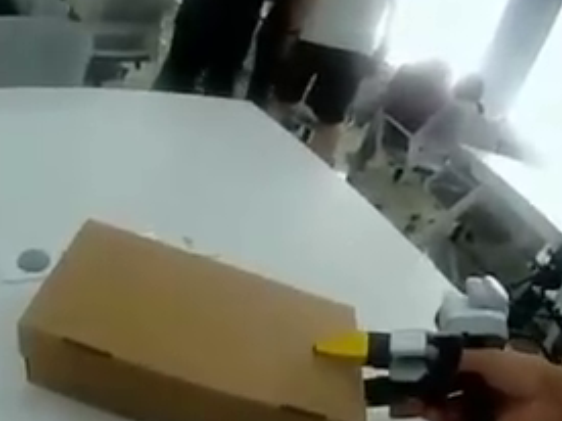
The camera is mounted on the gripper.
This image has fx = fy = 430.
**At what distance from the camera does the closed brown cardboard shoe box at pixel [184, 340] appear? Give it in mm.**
Maybe 334 millimeters.

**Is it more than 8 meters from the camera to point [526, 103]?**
no

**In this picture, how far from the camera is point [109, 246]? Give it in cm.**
39.2 centimeters.

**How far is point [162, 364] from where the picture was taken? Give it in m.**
The camera is 0.306 meters from point [162, 364].

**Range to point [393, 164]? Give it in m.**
Depth: 3.119 meters.

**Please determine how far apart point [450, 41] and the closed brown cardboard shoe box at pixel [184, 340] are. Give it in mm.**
approx 4627 millimeters

